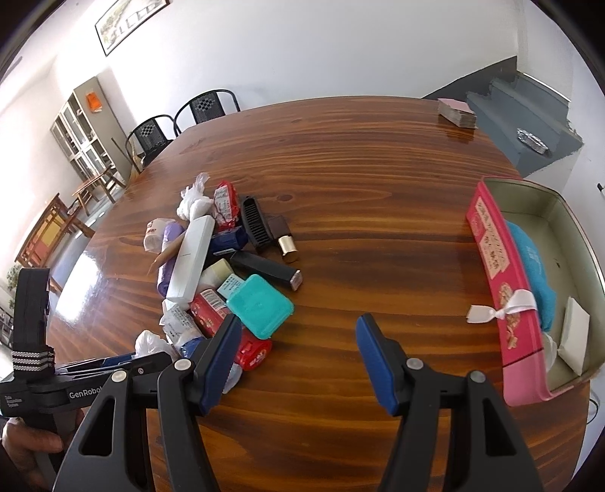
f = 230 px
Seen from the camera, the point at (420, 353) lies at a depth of 16.7 cm.
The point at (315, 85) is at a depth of 146.7 cm.
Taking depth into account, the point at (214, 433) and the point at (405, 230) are 28.8 cm apart.
